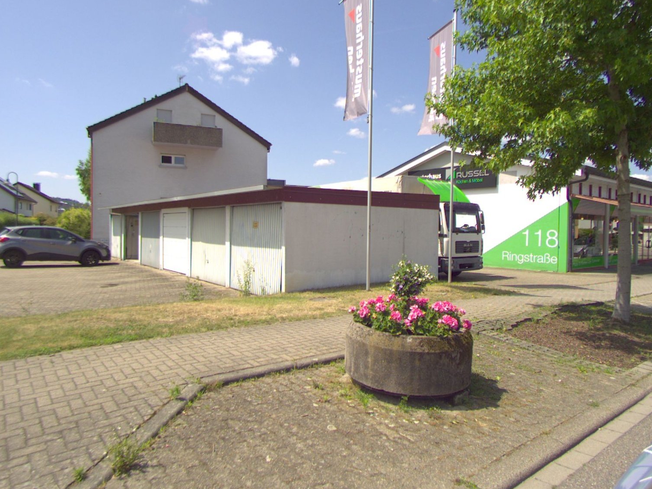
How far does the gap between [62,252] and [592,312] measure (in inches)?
695

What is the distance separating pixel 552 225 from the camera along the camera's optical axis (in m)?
19.0

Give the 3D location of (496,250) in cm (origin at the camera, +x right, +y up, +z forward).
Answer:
(825, -30, 2107)

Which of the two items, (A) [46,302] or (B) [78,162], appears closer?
(A) [46,302]

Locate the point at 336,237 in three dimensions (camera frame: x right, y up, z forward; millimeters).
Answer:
(253, 159, 10240)

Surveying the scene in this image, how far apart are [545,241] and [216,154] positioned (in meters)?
20.2

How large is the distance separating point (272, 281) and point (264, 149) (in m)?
21.6

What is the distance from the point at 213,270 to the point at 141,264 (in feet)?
22.5

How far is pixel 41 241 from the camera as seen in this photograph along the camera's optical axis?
1628cm

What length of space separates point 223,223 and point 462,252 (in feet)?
25.2

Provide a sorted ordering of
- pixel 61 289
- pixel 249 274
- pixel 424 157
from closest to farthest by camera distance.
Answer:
1. pixel 249 274
2. pixel 61 289
3. pixel 424 157

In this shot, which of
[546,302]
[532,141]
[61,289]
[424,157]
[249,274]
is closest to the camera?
[532,141]

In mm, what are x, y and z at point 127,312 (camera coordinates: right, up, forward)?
(-3077, -1008, 6567)

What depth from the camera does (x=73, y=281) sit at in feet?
40.4

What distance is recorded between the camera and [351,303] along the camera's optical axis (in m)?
7.92

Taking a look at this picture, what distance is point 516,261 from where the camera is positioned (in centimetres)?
2034

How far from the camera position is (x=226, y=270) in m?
11.6

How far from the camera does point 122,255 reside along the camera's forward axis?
2019 centimetres

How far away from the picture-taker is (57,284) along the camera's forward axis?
11.6 meters

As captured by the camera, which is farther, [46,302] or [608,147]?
[46,302]

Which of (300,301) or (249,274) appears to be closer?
(300,301)

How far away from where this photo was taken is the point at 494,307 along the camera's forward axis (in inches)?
308

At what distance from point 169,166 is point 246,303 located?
2254cm
